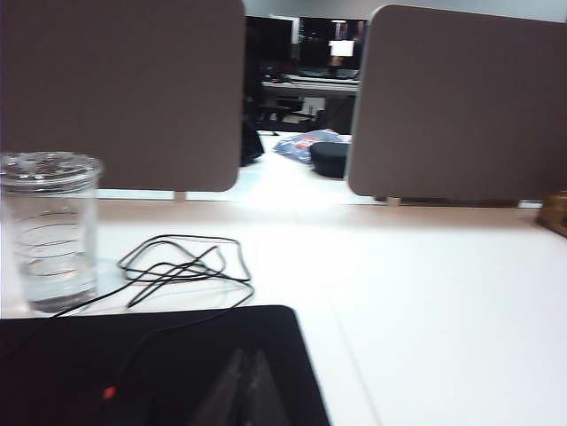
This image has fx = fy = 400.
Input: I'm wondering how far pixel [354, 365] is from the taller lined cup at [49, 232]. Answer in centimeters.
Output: 30.1 centimeters
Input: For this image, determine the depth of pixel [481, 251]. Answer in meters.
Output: 0.627 meters
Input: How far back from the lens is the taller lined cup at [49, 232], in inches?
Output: 14.3 inches
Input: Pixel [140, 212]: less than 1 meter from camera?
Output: yes
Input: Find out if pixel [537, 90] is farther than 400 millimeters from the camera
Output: yes
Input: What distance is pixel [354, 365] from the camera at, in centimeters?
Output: 37.1 centimeters
